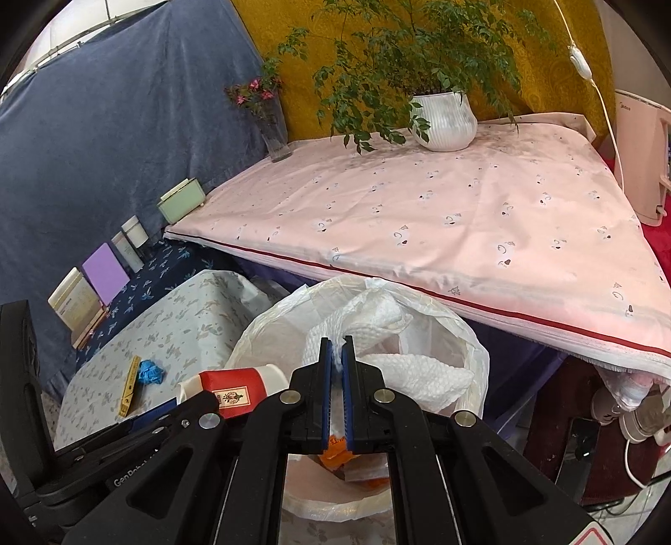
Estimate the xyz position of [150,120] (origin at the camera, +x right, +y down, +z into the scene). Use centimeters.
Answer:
(-78.3, -67.8, 71.2)

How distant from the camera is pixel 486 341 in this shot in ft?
0.74

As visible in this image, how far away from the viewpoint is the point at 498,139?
1.564ft

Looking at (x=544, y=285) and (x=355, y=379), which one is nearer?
(x=355, y=379)

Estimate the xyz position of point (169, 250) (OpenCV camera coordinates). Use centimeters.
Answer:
(-67.6, -12.6, 88.3)

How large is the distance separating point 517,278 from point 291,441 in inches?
8.84

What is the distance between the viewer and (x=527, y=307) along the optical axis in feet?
0.58

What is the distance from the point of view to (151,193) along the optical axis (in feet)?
2.80

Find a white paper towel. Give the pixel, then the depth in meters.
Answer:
(419,372), 0.117 meters

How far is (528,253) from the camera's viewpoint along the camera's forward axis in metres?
0.21

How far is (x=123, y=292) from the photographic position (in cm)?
76.4

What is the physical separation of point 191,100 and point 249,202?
713mm

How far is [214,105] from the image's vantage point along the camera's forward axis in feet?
2.86

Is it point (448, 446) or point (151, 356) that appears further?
point (151, 356)

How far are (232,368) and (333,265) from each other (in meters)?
0.17

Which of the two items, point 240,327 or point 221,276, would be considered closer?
point 240,327

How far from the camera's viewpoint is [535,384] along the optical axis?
37.1 centimetres

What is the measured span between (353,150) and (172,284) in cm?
71.4
